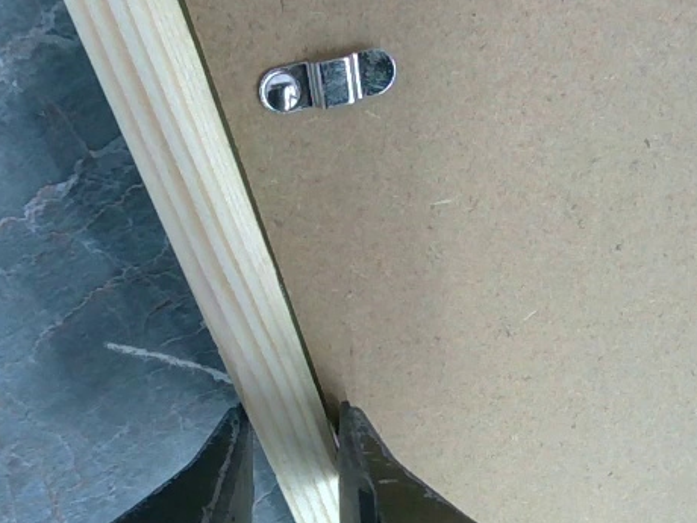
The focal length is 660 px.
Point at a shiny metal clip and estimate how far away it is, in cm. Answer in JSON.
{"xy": [326, 82], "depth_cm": 11.6}
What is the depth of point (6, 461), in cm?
14.8
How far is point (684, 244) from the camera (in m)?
0.155
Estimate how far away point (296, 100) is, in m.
0.118
